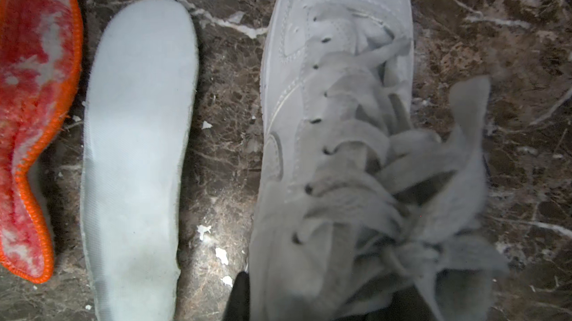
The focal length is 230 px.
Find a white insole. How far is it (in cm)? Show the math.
Pixel: (137, 161)
Edge pixels: (82, 168), (181, 177)
Span in the image = √((181 - 82)² + (177 - 168)²) = 99 px
True span ≈ 7.4 cm
Distance from the camera = focal length × true span / span in the image = 230 × 7.4 / 99 = 17.2 cm
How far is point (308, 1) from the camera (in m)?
0.118
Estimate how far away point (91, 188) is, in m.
0.165
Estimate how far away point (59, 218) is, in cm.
19.0
